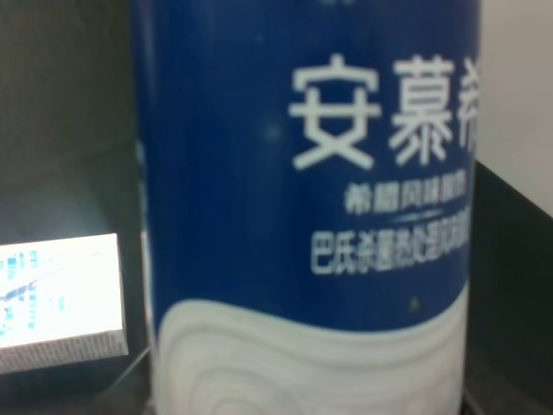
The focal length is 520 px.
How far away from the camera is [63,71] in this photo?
480 millimetres

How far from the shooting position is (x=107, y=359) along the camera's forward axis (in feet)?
1.121

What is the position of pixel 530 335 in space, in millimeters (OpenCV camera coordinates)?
(207, 105, 436)

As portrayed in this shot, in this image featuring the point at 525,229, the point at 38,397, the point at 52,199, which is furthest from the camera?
the point at 525,229

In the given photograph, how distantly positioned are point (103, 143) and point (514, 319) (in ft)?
1.224

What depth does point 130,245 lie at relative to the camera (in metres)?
0.397

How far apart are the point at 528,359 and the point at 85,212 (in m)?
0.365

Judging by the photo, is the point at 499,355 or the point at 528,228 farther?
the point at 528,228

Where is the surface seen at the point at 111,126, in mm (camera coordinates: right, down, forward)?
(-144, -70, 457)

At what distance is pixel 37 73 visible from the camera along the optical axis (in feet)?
1.544

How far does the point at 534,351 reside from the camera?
428 mm

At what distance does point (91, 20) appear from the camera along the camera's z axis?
0.523 meters

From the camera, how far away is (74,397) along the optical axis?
324 mm

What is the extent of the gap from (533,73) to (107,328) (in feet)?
1.303

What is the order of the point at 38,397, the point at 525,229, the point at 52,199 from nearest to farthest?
the point at 38,397 → the point at 52,199 → the point at 525,229

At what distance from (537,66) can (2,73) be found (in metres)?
0.459

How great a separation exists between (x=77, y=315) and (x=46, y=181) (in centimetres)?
15.1

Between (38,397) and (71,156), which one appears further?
(71,156)

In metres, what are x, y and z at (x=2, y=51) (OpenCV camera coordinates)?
(-0.246, -0.140, 0.473)

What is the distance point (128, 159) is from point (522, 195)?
374 mm

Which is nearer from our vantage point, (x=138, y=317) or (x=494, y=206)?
(x=138, y=317)

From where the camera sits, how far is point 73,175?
418 mm

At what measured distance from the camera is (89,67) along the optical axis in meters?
0.490
